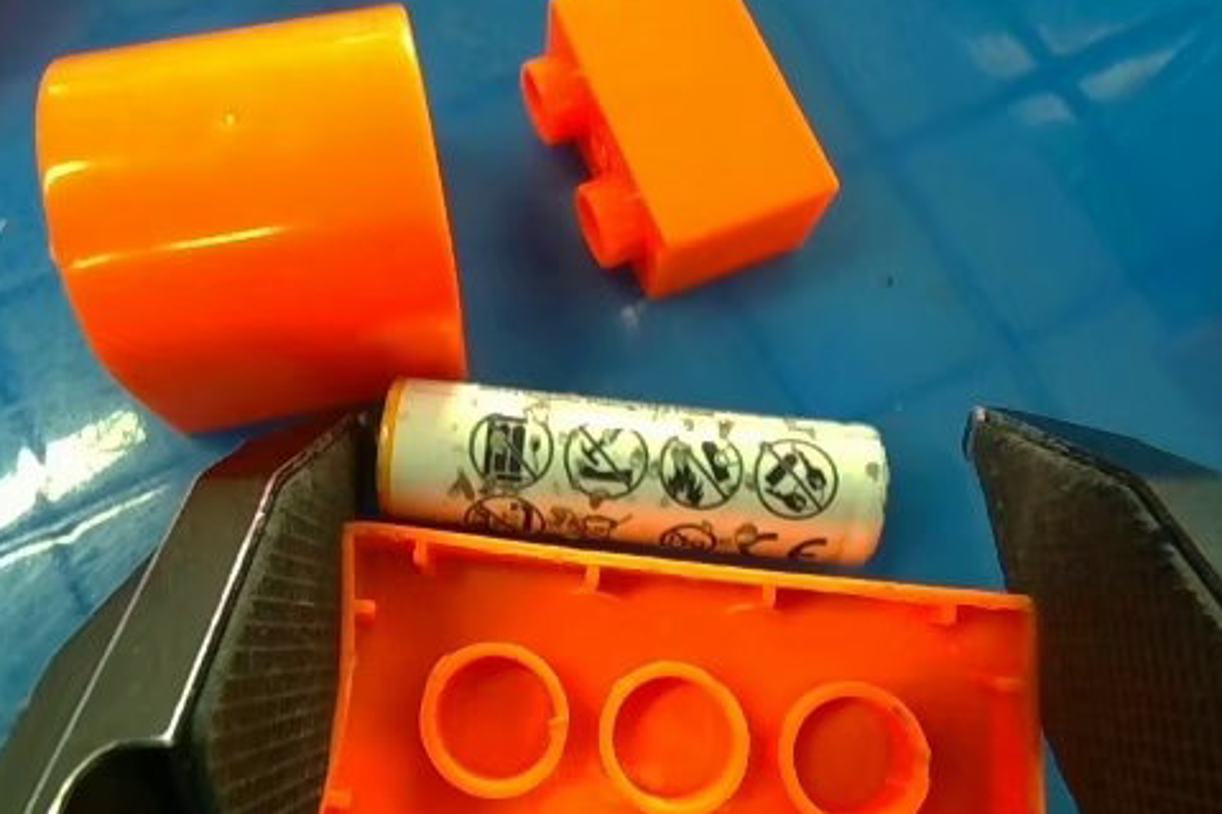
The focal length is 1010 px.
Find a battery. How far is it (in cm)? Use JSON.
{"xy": [503, 460], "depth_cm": 9.7}
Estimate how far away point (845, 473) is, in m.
0.098
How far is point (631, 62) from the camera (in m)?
0.107
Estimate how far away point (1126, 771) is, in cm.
7.3
